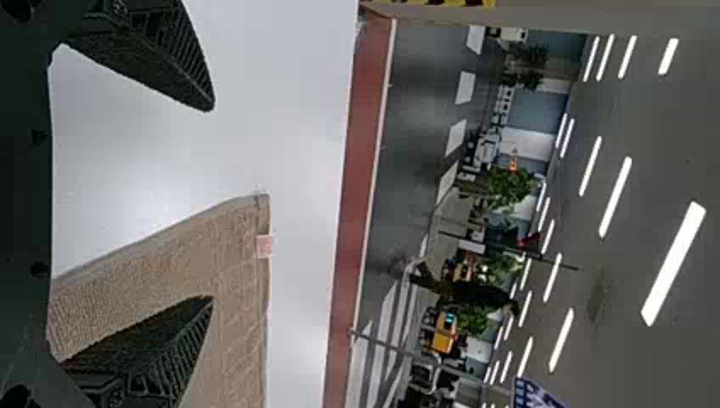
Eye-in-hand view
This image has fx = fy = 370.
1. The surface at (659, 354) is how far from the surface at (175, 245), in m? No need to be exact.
4.39
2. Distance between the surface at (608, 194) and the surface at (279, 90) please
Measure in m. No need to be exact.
6.91
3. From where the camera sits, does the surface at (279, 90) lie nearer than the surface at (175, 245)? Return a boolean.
False
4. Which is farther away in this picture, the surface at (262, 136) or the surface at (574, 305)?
surface at (574, 305)
